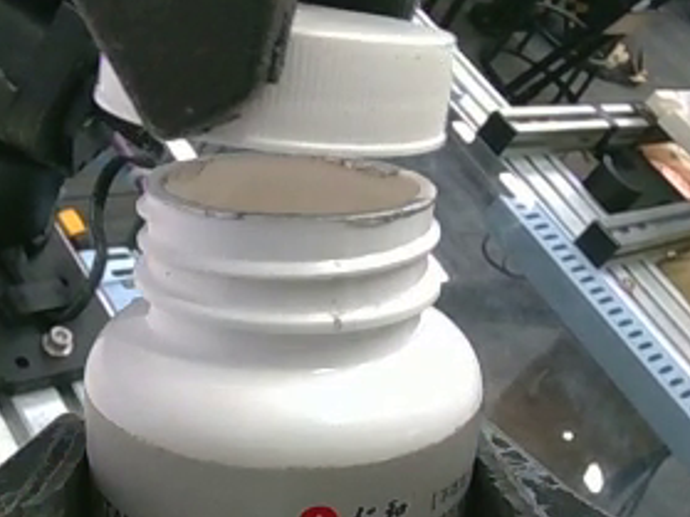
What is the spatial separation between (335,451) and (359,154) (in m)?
0.03

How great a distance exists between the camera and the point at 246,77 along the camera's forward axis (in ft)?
0.29

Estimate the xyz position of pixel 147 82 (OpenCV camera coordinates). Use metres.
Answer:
(-0.018, -0.016, 0.089)

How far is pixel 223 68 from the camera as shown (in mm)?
87

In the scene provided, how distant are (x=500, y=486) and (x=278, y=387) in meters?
0.03

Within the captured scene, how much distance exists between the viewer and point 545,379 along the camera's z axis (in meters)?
0.62

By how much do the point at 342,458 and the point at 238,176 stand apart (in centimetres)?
3.2

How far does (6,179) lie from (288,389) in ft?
1.11

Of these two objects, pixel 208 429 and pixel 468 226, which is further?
pixel 468 226

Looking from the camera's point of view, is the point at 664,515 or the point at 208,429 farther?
the point at 664,515

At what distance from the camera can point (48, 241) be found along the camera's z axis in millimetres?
459

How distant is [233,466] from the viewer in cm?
10.3

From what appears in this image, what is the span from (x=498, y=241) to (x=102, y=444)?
2.023ft

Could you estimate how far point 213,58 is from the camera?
8.7 centimetres

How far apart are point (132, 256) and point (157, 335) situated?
40.7 cm

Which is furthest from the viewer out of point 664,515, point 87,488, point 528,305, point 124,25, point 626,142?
point 626,142

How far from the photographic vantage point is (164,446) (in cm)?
10.5

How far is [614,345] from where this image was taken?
2.279ft

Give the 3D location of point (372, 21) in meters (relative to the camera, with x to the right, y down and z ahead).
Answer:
(0.003, -0.026, 0.107)

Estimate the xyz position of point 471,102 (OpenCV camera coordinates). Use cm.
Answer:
(10.6, -13.1, 84.1)

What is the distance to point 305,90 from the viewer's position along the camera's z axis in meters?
0.10

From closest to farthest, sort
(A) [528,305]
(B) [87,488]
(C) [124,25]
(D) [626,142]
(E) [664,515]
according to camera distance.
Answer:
1. (C) [124,25]
2. (B) [87,488]
3. (E) [664,515]
4. (A) [528,305]
5. (D) [626,142]

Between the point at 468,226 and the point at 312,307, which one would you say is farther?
the point at 468,226
